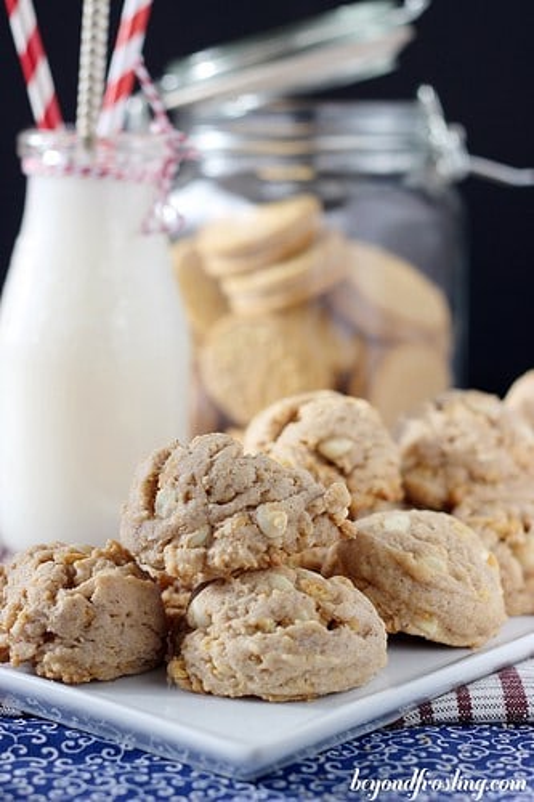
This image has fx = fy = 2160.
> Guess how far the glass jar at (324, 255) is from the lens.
I'd estimate 74.3 centimetres.
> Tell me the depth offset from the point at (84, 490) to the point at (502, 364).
Roughly 28.9 centimetres.
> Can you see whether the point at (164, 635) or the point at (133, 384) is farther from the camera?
The point at (133, 384) is the more distant one.
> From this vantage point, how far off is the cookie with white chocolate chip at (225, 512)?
Estimated at 54.5 centimetres.
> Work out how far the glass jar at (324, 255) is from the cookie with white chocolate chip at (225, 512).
Somewhere around 21.5 centimetres.
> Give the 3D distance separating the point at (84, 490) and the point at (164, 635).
Straight line: 11.1 centimetres.
